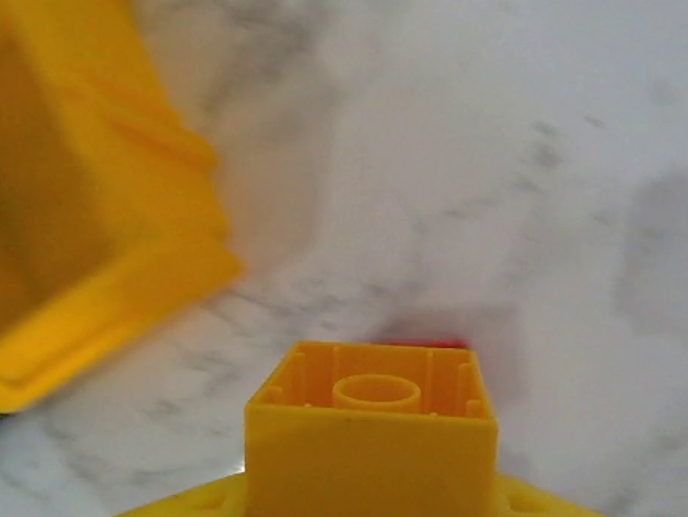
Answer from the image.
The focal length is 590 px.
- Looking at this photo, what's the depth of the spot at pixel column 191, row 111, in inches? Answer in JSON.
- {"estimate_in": 9.9}
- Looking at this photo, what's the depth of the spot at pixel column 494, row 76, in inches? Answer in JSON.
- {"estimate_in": 8.2}
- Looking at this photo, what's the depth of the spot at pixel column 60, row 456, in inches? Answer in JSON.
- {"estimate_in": 10.3}
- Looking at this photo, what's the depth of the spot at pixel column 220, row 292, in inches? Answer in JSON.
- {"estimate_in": 9.4}
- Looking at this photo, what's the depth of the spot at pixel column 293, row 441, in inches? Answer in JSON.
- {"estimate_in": 2.8}
